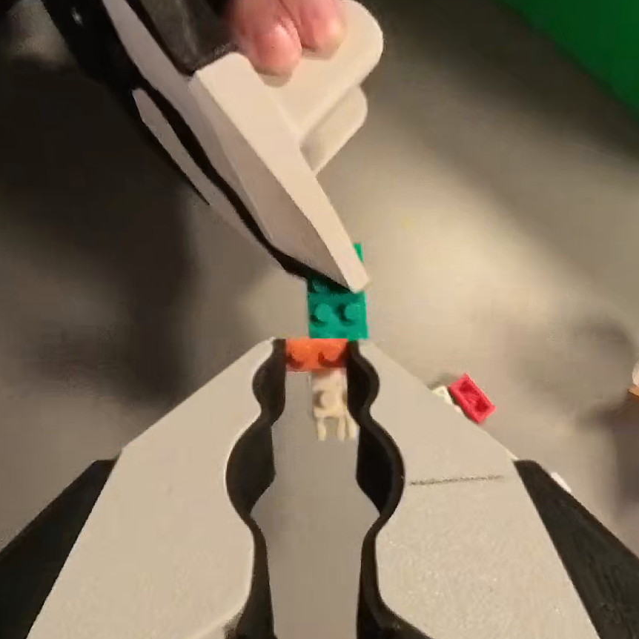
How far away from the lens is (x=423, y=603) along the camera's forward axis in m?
0.07

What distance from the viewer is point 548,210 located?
243 millimetres

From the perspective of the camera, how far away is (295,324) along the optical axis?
0.21m

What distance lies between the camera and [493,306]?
0.735 ft

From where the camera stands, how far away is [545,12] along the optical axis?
0.875ft

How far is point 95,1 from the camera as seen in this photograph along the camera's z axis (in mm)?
177

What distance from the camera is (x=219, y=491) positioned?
8.6 centimetres

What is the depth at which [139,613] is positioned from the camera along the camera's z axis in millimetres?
67

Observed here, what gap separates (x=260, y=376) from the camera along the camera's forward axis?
118 mm
